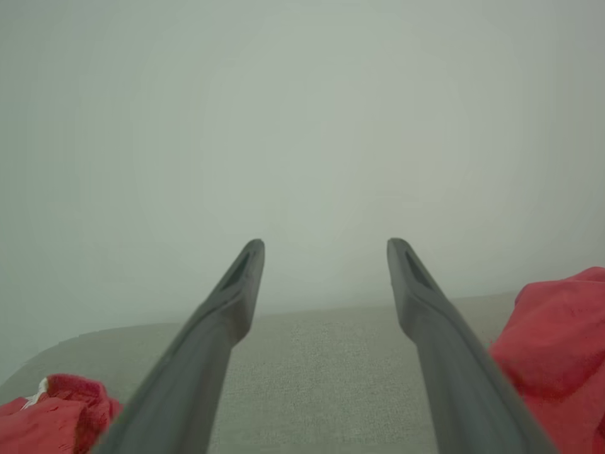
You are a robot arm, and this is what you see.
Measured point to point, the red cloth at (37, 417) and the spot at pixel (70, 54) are 510 millimeters apart.
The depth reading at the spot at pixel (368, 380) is 305 millimeters.
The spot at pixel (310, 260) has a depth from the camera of 590 millimeters.
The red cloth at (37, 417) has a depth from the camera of 236 millimeters.
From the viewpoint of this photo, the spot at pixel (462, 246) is 596 millimeters away.
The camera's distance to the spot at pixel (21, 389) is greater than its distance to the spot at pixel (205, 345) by 283 millimeters.
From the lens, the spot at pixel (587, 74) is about 516 millimeters away.
